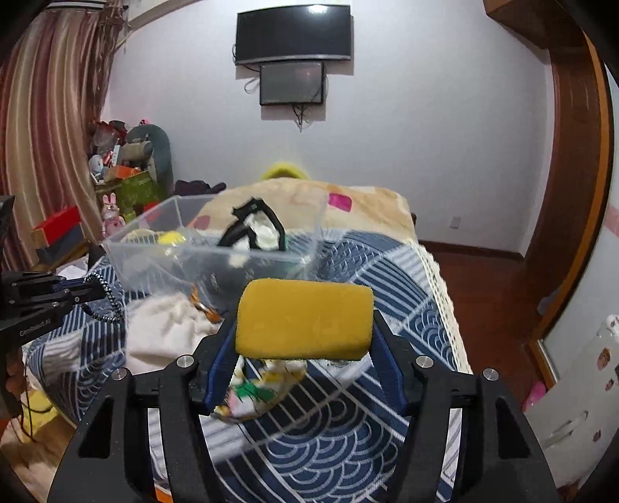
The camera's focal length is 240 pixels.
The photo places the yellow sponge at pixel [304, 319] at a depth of four inches.
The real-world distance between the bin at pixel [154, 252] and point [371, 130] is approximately fifty-eight inches.
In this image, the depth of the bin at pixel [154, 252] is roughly eight inches.
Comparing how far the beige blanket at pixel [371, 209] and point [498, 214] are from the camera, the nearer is the beige blanket at pixel [371, 209].
